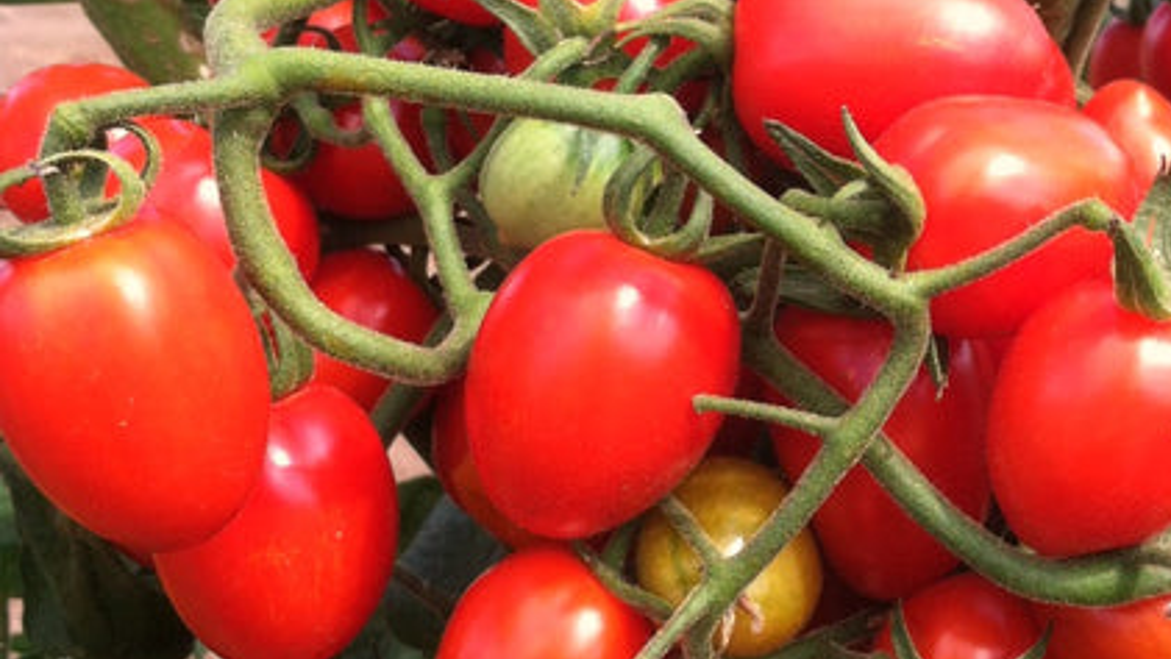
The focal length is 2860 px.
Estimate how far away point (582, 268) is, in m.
0.35
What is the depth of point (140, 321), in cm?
32.3
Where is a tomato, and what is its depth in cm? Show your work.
Pixel: (880, 40)
Opposite edges: (735, 45), (1047, 31)
Size in the image = sqrt((1047 - 735)^2 + (45 - 31)^2) = 312 px
True size ≈ 4.0 cm
Depth = focal length * true size / size in the image = 2860 * 4.0 / 312 = 36.7 cm
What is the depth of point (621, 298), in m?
0.35
